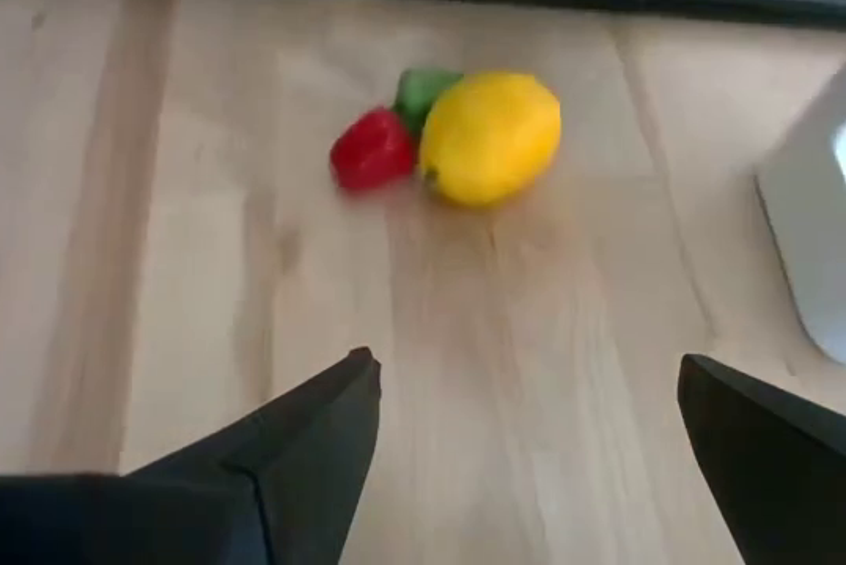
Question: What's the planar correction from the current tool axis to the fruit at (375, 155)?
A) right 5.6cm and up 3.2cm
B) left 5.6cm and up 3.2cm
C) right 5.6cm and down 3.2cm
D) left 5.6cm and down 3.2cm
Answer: B

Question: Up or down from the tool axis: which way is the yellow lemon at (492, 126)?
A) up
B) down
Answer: A

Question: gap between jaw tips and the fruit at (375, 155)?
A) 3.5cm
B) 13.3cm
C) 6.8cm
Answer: B

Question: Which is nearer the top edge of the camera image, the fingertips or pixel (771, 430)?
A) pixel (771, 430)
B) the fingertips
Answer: B

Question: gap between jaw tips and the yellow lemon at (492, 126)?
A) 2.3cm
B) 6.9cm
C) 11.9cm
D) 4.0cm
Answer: C

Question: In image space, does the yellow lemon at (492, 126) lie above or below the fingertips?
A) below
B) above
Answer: B

